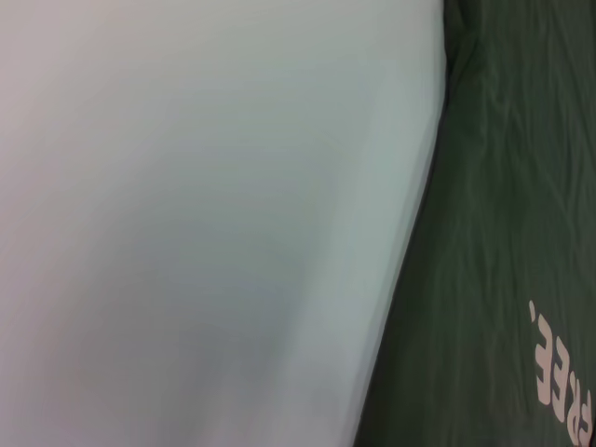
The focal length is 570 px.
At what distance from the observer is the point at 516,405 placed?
0.31 meters

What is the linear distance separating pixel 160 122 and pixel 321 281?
0.249 ft

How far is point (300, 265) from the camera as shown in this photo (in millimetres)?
176

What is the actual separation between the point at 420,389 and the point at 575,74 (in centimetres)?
42.0

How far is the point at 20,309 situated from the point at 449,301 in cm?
18.2

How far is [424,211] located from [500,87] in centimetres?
13.6

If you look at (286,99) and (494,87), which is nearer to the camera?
(286,99)

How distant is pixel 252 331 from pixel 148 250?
4.1 centimetres

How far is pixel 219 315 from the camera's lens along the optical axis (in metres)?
0.15

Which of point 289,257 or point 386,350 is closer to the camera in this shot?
point 289,257

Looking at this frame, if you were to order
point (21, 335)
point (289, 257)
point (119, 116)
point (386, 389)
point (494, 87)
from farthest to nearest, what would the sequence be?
point (494, 87) → point (386, 389) → point (289, 257) → point (119, 116) → point (21, 335)

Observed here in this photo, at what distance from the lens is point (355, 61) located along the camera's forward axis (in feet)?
0.71

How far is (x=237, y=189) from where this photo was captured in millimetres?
157

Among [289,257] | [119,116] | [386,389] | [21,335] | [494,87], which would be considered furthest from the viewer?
[494,87]

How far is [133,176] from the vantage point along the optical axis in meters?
0.13

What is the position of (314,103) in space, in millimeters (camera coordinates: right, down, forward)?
(8, -42, 191)

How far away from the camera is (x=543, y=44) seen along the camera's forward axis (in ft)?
1.43

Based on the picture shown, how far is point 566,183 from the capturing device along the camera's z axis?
44.6cm

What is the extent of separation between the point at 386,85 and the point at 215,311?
5.21 inches

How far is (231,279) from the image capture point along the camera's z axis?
152mm

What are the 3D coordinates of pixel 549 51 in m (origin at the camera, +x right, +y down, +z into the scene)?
(0.202, -0.138, 0.449)

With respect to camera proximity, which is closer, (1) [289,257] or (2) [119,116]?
(2) [119,116]

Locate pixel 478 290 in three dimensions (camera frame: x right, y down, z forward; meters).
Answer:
(0.092, 0.031, 0.282)
